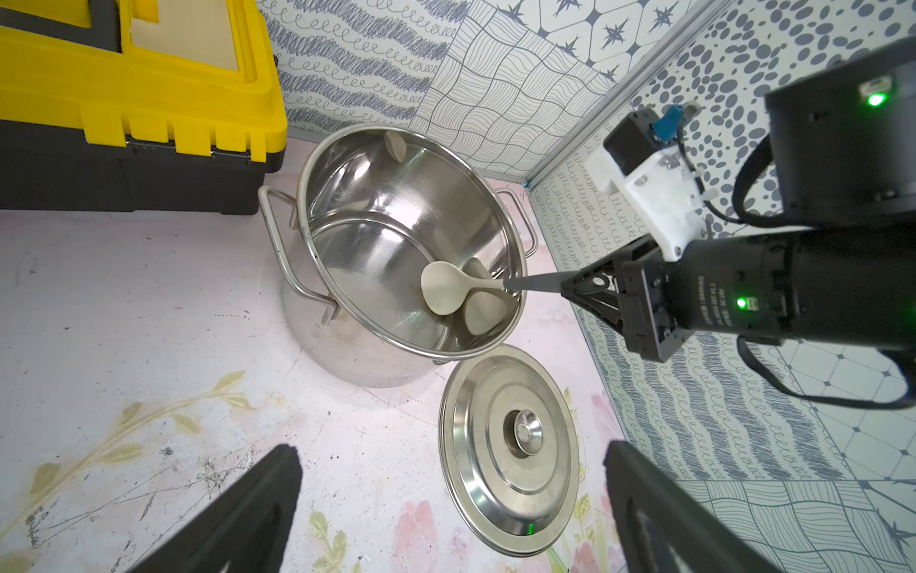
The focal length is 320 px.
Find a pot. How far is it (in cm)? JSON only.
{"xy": [396, 207], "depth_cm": 49.3}
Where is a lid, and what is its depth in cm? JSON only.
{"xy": [507, 434], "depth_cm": 46.6}
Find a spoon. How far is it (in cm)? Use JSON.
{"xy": [446, 283], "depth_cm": 50.1}
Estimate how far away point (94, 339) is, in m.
0.293
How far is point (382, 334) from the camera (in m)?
0.257
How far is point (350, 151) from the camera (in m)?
0.357
